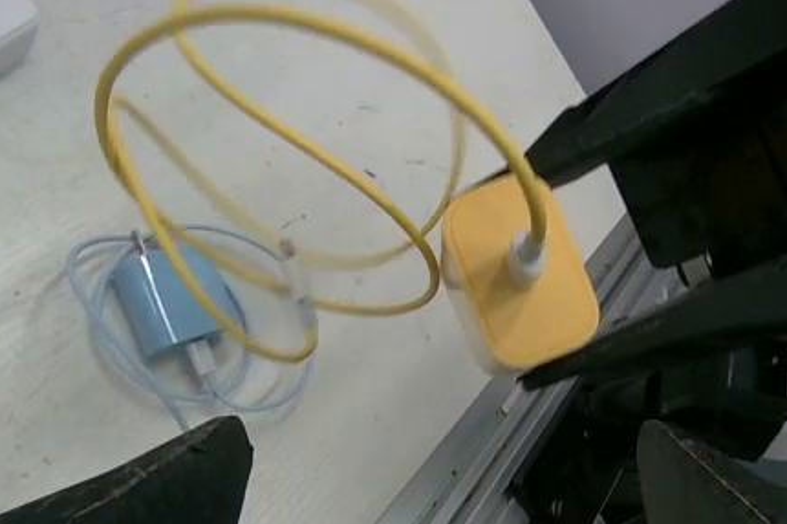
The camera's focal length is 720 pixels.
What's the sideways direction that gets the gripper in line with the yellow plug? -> Right.
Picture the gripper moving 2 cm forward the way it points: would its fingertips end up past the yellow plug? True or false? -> False.
